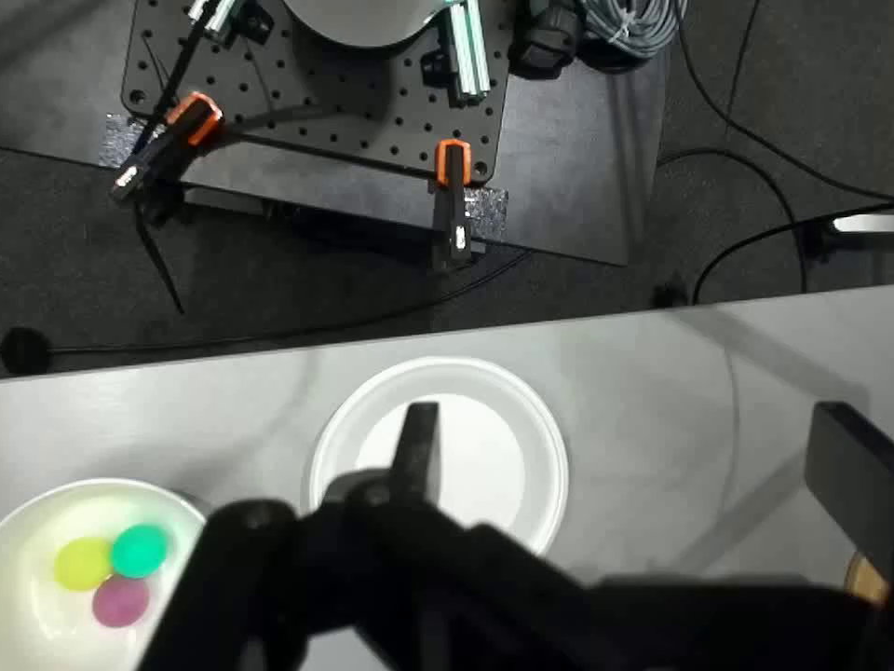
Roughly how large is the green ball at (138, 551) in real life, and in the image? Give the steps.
Real size ≈ 3.7 cm
Edges: (121, 534), (156, 569)
Apparent size = sqrt((156 - 121)^2 + (569 - 534)^2) = 49 px
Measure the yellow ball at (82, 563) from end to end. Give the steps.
Real size ≈ 3.9 cm
Edges: (82, 538), (82, 591)
Apparent size = 591 - 538 = 53 px
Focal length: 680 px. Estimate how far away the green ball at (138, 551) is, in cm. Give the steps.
Depth = focal length * real size / apparent size = 680 * 3.7 / 49 = 51.3 cm
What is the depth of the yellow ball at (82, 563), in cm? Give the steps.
Depth = focal length * real size / apparent size = 680 * 3.9 / 53 = 50.0 cm
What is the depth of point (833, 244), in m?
1.53
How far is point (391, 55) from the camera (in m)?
0.59
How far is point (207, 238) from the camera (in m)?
1.31
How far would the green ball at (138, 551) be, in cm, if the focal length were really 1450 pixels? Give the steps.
Depth = focal length * real size / apparent size = 1450 * 3.7 / 49 = 109.5 cm
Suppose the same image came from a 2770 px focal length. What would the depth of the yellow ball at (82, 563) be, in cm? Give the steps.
Depth = focal length * real size / apparent size = 2770 * 3.9 / 53 = 203.8 cm
